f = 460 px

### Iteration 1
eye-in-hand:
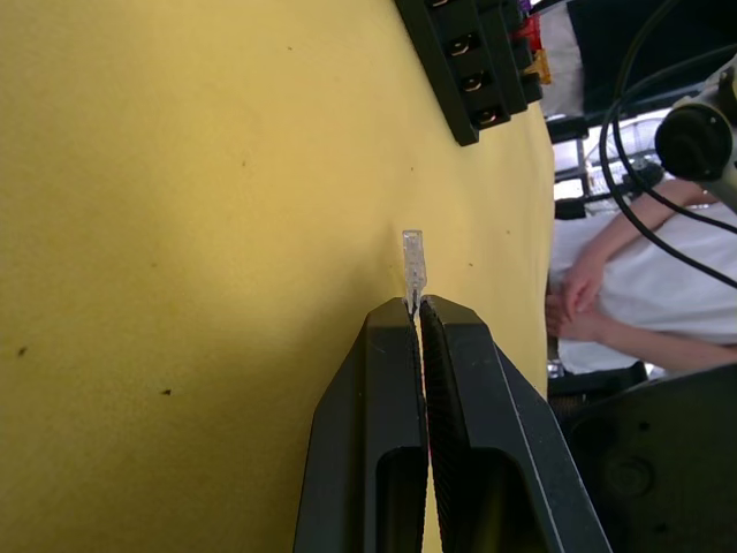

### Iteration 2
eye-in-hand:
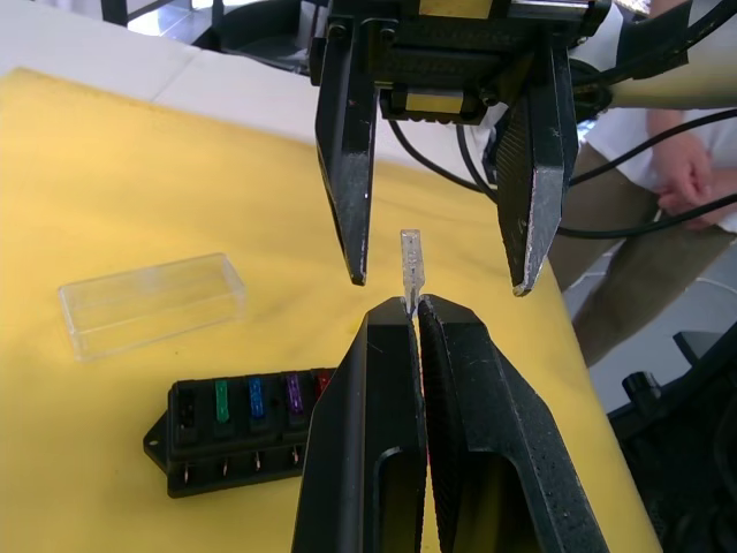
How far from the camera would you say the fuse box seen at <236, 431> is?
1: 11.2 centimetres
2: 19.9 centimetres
2

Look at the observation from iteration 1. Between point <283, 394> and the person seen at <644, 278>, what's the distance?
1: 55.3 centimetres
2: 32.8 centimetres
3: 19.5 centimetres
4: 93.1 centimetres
4

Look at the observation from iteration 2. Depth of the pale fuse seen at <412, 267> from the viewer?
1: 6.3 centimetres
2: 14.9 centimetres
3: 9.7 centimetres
3

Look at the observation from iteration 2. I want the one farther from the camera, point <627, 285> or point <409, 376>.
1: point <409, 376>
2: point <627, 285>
2

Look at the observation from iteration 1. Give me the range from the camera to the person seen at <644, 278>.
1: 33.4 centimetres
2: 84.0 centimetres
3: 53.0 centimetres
2

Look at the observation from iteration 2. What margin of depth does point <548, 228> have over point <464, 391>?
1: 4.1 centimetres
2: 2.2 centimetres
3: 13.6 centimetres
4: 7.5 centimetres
1

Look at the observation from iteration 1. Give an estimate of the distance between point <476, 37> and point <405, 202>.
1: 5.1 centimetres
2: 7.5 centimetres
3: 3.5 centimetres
2

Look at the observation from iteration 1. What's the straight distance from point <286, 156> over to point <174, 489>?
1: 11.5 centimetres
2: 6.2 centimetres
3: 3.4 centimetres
2

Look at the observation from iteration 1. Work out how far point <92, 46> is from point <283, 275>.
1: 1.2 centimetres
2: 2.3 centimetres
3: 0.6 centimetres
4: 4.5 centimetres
4

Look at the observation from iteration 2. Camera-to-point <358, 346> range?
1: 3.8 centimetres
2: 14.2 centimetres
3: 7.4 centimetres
3

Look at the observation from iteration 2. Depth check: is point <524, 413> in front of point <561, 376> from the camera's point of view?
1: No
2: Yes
2

